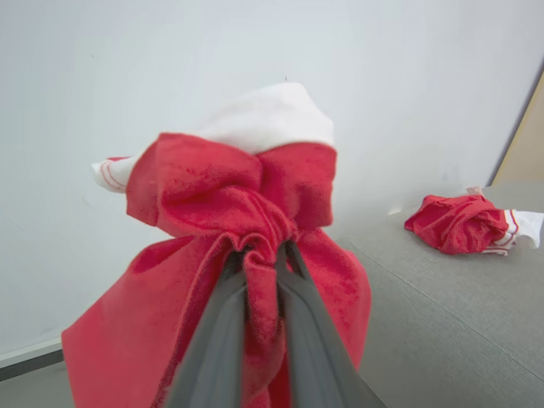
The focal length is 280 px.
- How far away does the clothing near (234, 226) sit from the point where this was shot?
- 8.3 cm
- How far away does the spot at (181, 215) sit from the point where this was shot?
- 8.6 cm
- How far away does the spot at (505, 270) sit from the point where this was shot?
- 46.1 cm
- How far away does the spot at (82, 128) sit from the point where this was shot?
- 43.1 cm
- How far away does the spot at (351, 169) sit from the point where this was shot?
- 84.5 cm
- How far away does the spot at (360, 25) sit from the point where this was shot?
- 64.6 cm
